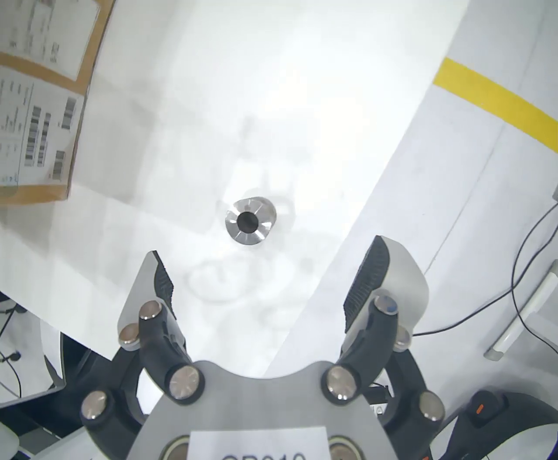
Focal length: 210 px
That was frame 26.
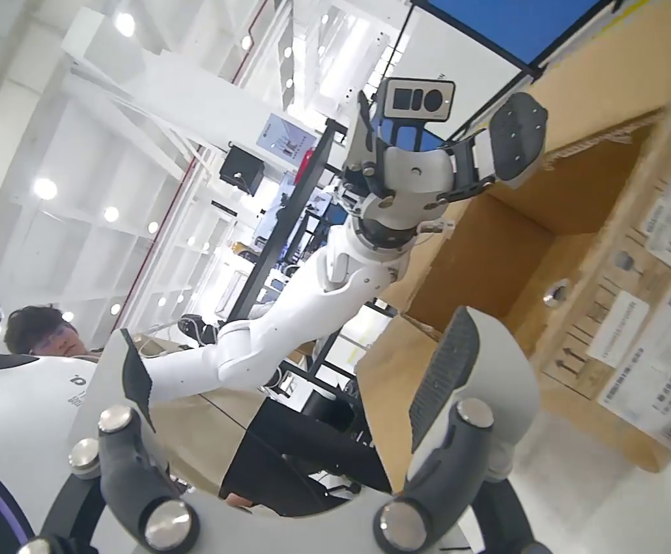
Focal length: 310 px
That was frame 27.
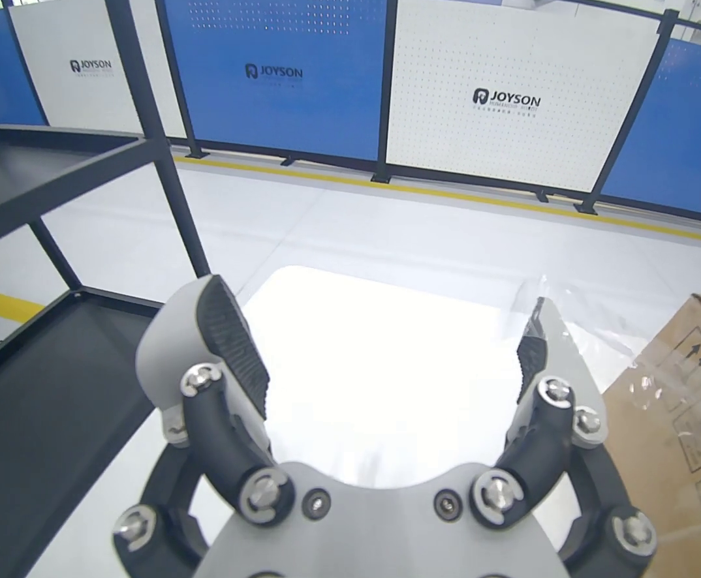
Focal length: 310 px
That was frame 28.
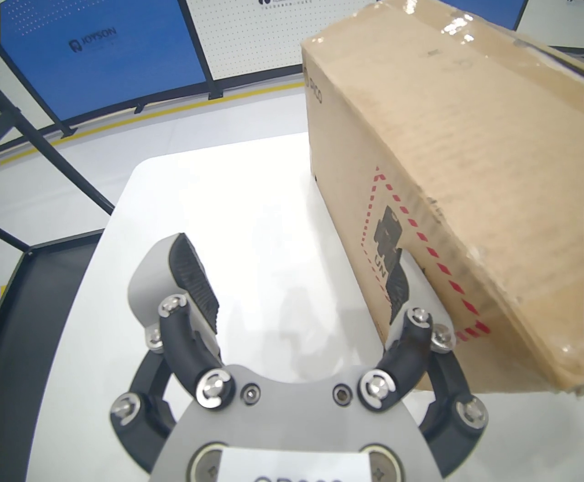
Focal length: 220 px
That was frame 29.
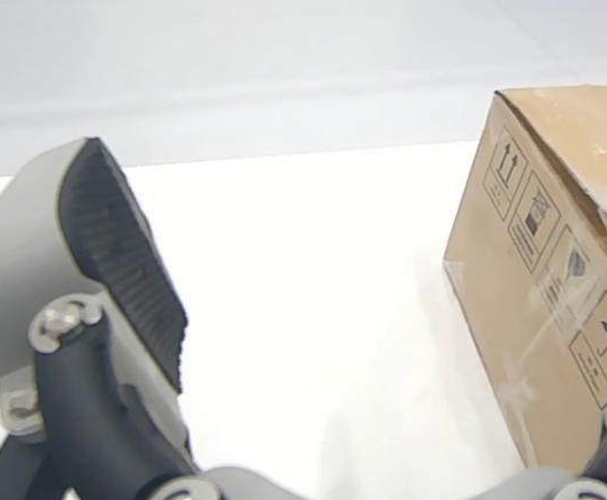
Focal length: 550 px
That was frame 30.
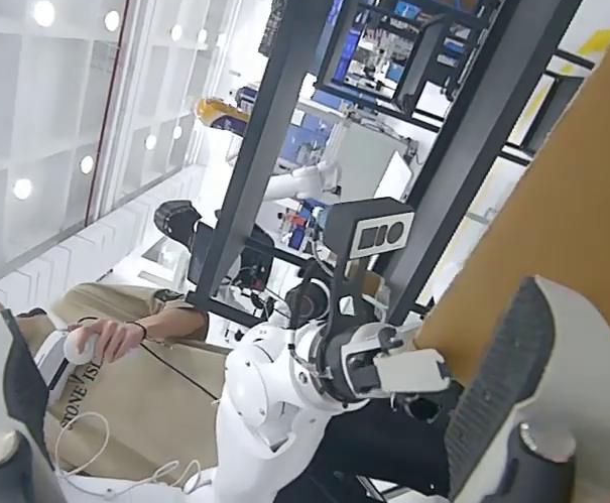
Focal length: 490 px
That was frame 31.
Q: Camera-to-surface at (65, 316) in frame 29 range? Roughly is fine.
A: Approximately 48 cm.
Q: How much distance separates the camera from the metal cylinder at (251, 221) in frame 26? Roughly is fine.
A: Somewhere near 19 cm.
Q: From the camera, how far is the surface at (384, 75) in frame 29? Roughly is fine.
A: Looks like 13 cm.
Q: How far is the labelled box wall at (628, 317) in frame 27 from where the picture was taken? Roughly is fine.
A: Roughly 23 cm from the viewpoint.
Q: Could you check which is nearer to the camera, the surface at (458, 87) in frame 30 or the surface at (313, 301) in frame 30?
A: Closer: the surface at (313, 301) in frame 30
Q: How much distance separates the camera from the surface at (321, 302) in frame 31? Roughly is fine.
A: The camera is 40 cm from the surface at (321, 302) in frame 31.
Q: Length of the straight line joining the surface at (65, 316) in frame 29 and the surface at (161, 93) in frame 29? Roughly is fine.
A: Roughly 217 cm in a straight line.
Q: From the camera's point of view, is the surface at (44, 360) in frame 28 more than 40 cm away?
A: yes
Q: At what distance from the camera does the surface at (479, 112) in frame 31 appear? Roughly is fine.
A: About 82 cm.
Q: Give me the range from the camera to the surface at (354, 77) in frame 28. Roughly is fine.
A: Somewhere near 192 cm.
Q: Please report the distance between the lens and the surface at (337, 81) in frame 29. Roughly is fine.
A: Estimated at 14 cm.
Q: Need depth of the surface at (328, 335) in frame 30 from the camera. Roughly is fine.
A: About 39 cm.
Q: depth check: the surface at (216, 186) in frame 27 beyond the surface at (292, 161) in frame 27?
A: yes
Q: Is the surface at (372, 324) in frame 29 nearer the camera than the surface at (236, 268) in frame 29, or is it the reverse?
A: Looks like the surface at (372, 324) in frame 29.
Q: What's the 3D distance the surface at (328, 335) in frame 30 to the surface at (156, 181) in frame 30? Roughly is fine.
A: ~20 cm
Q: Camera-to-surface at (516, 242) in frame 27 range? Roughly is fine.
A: That's 55 cm.
